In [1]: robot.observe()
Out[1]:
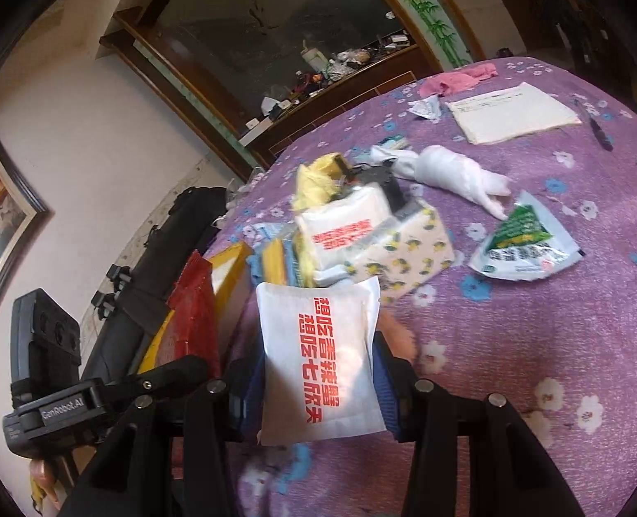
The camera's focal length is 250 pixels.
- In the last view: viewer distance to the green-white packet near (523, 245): 4.8in
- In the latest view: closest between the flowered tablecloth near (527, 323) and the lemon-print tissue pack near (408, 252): the flowered tablecloth
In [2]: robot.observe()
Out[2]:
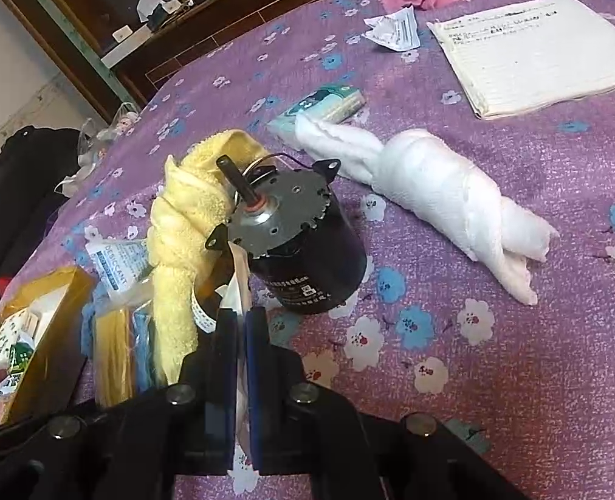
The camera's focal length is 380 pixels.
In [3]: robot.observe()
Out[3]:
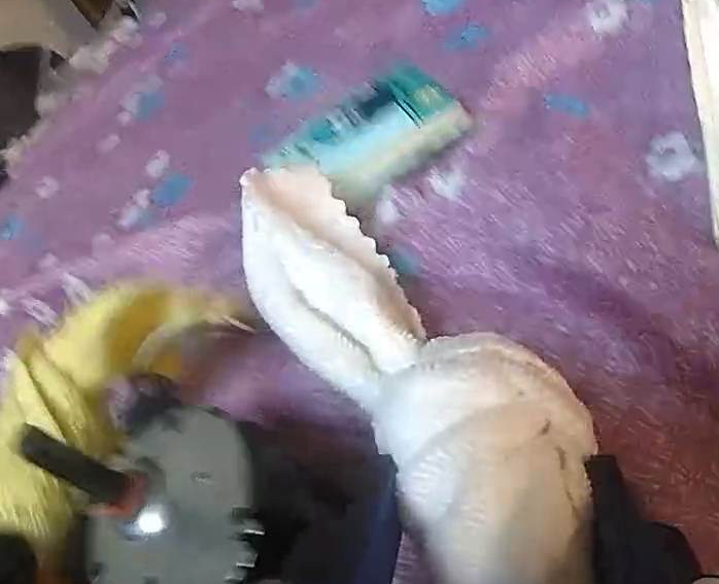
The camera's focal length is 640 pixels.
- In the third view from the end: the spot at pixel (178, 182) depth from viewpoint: 63.0in
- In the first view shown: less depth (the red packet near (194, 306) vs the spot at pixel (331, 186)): the red packet near (194, 306)
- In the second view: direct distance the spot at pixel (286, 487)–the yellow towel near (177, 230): 5.6in
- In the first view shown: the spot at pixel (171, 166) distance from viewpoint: 61.8in
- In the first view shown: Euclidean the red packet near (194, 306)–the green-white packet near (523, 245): 9.0in
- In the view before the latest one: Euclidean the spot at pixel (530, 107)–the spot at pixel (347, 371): 8.1in
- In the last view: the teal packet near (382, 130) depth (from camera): 9.0in
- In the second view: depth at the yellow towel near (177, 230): 7.6in
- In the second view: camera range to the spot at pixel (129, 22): 49.6in
